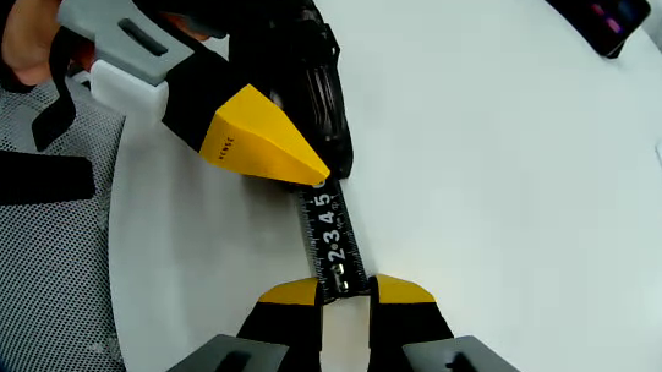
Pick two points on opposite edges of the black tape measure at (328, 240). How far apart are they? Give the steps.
Actual size ≈ 2.2 cm
Edges: (307, 247), (353, 234)
Apparent size = √((353 - 307)² + (247 - 234)²) = 48 px
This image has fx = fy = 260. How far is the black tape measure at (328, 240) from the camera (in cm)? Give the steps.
Depth = focal length × actual size / apparent size = 260 × 2.2 / 48 = 11.9 cm
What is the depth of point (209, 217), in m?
0.151
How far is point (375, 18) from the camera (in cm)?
22.6
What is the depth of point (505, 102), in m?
0.176
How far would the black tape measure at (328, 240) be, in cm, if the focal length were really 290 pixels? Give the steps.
Depth = focal length × actual size / apparent size = 290 × 2.2 / 48 = 13.3 cm
